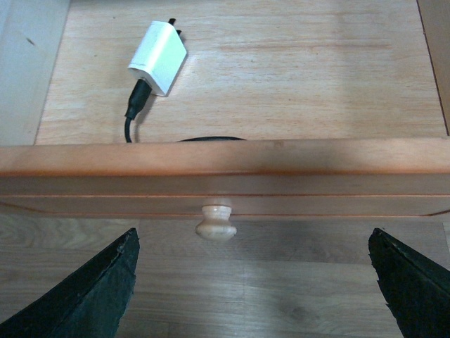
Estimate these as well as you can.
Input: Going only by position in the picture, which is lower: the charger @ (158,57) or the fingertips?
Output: The fingertips.
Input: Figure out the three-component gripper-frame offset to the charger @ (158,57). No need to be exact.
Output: 6 centimetres to the left, 4 centimetres up, 15 centimetres forward.
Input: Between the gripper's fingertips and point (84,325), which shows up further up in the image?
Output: The gripper's fingertips.
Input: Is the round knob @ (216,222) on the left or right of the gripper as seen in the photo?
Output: Left.
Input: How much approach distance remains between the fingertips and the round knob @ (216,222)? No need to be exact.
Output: 5 centimetres.
